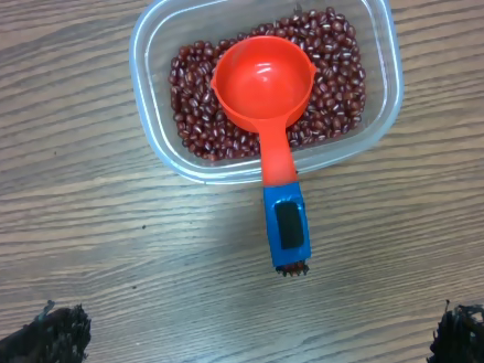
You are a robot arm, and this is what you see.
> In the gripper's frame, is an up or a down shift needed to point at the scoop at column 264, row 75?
up
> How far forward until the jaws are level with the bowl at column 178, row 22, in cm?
18 cm
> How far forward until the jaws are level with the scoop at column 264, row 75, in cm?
19 cm
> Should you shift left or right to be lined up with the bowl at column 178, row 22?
left
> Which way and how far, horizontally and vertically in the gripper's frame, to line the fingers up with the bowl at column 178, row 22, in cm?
6 cm left / 8 cm up
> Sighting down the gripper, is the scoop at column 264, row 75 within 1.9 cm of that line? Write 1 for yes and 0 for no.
0
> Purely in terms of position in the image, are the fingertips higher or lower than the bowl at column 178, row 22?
lower
